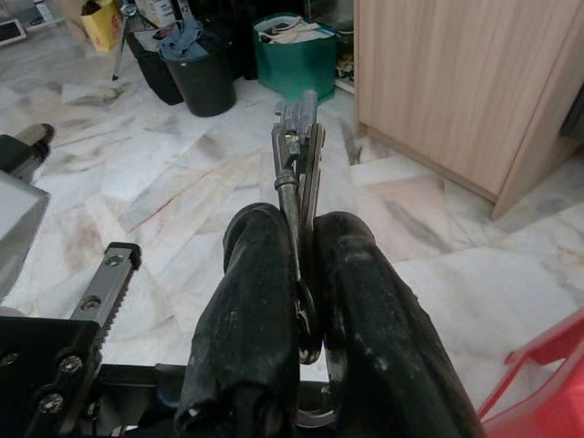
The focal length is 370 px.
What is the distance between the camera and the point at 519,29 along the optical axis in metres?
0.756

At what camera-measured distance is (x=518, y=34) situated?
76.2 cm

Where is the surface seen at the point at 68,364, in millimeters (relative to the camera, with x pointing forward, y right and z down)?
(115, -69, 47)

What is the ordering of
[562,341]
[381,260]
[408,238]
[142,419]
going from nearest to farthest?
[381,260] < [142,419] < [562,341] < [408,238]

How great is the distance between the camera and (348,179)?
128.7cm

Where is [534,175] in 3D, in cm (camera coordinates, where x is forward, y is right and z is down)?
(106.0, 70.4, -11.2)

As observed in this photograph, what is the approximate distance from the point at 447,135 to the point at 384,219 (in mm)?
305

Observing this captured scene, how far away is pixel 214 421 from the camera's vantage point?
0.256ft

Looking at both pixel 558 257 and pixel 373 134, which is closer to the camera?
pixel 558 257

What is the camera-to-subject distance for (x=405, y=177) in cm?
125.6

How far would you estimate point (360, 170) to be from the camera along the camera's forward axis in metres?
1.308

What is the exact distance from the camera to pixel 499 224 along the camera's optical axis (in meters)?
1.082

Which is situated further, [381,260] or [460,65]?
[460,65]

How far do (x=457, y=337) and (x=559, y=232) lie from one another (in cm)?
46.1

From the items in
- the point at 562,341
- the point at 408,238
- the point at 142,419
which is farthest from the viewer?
the point at 408,238

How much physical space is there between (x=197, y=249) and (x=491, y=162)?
89.5 cm

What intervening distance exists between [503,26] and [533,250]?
23.35 inches

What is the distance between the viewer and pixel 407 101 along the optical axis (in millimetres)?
1111

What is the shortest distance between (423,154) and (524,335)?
58.9 centimetres

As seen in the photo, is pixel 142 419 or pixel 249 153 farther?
pixel 249 153

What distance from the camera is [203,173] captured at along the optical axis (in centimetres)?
141.7

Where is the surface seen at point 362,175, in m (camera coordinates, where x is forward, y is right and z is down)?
(1.291, 0.251, -0.136)

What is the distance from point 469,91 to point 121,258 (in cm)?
98.5
